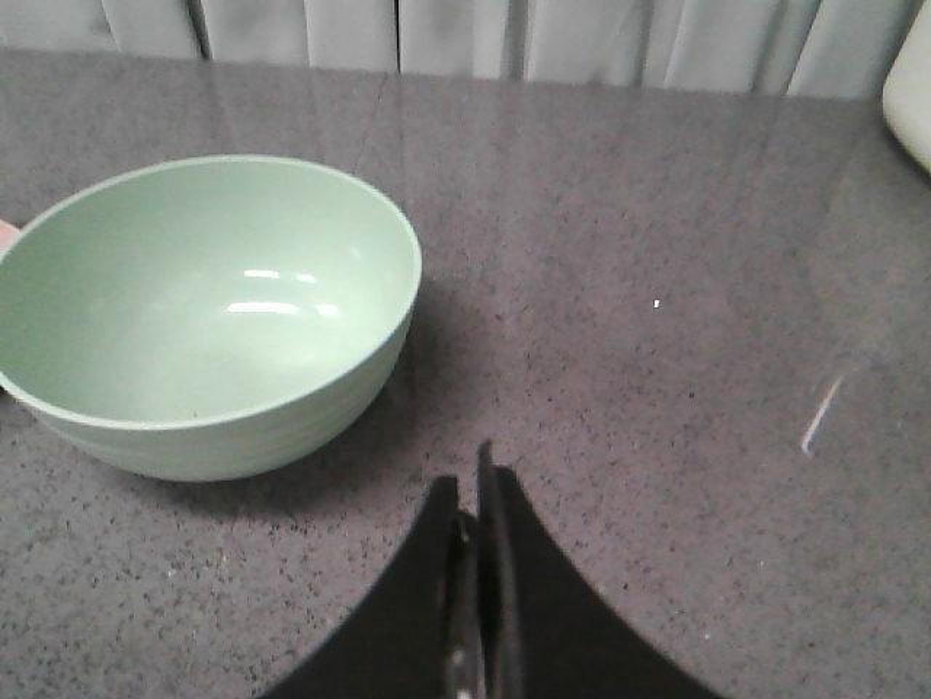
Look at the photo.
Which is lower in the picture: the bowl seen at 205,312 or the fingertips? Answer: the fingertips
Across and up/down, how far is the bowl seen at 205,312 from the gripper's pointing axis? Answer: left by 6.1 in, down by 2.6 in
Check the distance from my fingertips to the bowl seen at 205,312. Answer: 13.5 in
